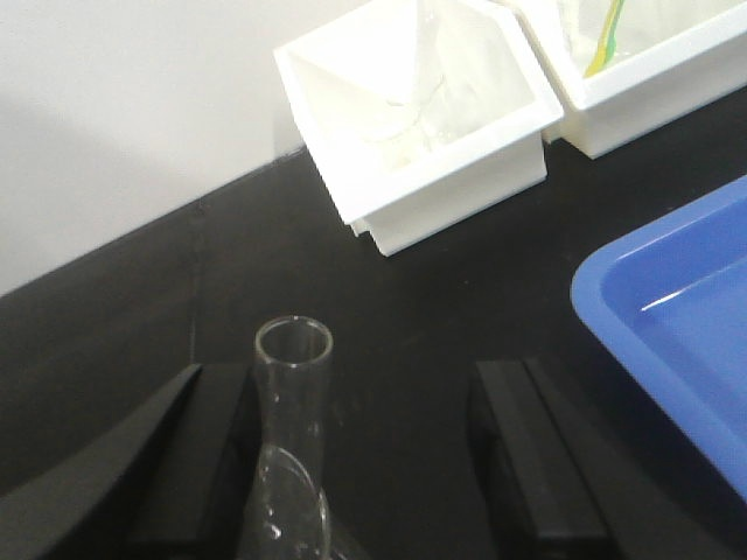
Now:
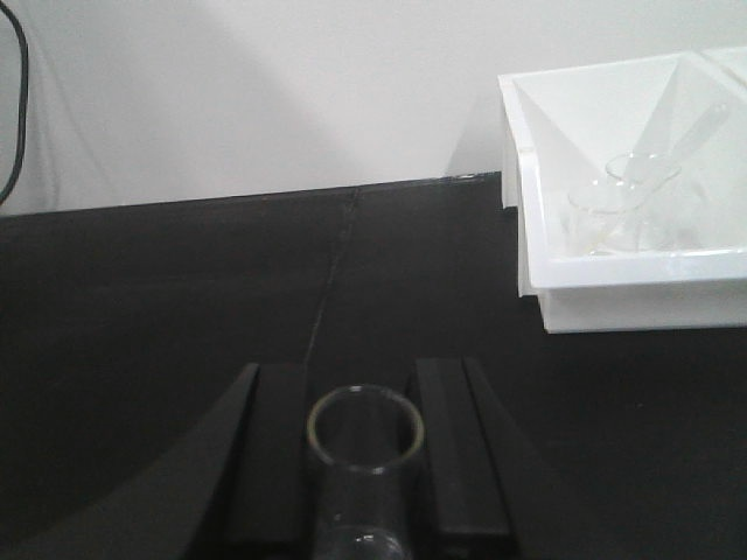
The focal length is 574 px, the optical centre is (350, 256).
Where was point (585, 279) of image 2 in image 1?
[383, 199]
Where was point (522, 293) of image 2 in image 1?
[357, 232]
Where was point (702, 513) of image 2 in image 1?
[524, 345]
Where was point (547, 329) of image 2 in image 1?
[385, 254]
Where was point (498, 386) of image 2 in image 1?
[355, 317]
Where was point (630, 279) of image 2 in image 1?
[418, 185]
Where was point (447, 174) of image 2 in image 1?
[277, 155]
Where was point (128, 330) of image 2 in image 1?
[20, 416]
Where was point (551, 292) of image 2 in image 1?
[367, 221]
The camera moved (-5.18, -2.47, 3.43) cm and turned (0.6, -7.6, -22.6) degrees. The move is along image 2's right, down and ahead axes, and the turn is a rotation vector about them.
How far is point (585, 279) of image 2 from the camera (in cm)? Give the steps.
In image 1: (383, 199)
Lens distortion: small
Corrected for the turn = (383, 199) rotated by (-0.6, 7.6, 22.6) degrees = (477, 236)
Parallax in x = 477 - 585 = -108 px
Pixels from centre = 477 - 350 = 127 px
Depth = (focal length × move right - pixels from centre × move ahead) / parallax = (574 × (-5.18) - 127 × 3.43) / (-108) = (-2973.32 - 435.61) / (-108) = -3408.93 / (-108) = 31.6 cm
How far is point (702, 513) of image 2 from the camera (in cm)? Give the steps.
In image 1: (524, 345)
Lens distortion: small
Corrected for the turn = (524, 345) rotated by (-0.6, 7.6, 22.6) degrees = (557, 434)
Parallax in x = 557 - 702 = -145 px
Pixels from centre = 557 - 350 = 207 px
Depth = (focal length × move right - pixels from centre × move ahead) / parallax = (574 × (-5.18) - 207 × 3.43) / (-145) = (-2973.32 - 710.01) / (-145) = -3683.33 / (-145) = 25.4 cm
